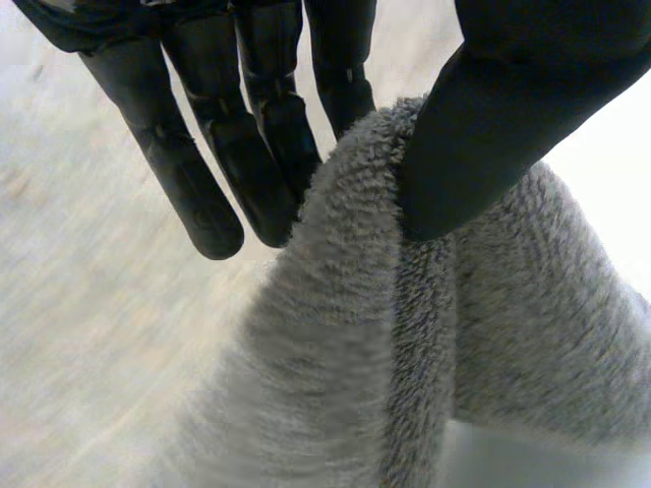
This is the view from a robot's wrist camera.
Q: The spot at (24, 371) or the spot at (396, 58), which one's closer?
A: the spot at (24, 371)
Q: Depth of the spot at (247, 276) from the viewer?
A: 57.0 centimeters
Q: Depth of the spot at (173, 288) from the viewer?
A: 53.4 centimeters
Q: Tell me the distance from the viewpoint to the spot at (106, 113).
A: 50.2 centimeters
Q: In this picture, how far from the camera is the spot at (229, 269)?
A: 56.0 centimeters
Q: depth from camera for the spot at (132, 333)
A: 51.8 centimeters
